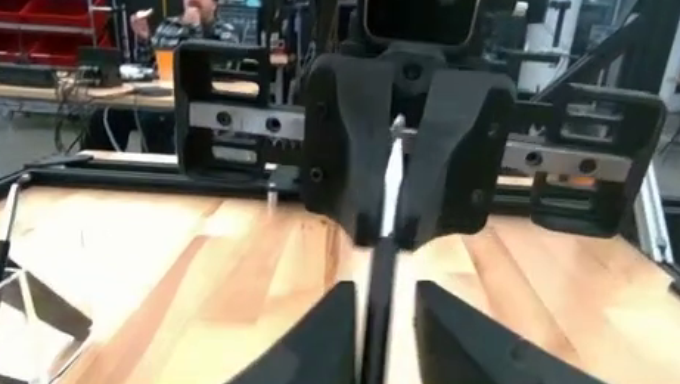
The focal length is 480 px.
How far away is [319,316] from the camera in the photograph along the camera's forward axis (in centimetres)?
8.4

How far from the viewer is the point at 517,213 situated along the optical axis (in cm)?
59.6

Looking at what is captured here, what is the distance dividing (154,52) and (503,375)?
231.5 cm

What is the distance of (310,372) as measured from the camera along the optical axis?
64mm

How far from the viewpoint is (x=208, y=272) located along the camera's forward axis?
416 millimetres

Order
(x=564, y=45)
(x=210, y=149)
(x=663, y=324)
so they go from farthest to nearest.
(x=564, y=45) → (x=663, y=324) → (x=210, y=149)

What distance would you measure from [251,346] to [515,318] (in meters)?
0.206

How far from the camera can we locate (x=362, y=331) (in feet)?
0.304

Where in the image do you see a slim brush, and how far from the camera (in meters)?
[375, 321], 0.093 meters

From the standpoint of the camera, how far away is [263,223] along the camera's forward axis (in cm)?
52.6

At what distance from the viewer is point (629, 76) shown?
0.543m

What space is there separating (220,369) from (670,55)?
564mm

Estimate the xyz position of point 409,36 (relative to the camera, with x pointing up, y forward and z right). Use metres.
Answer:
(0.062, 0.197, 0.028)

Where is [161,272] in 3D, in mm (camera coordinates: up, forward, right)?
(-70, 412, -155)

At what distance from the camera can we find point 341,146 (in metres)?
0.166

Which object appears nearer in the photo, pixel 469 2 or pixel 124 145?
pixel 469 2

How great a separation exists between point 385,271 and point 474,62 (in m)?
0.124

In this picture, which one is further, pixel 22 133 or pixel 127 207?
pixel 22 133
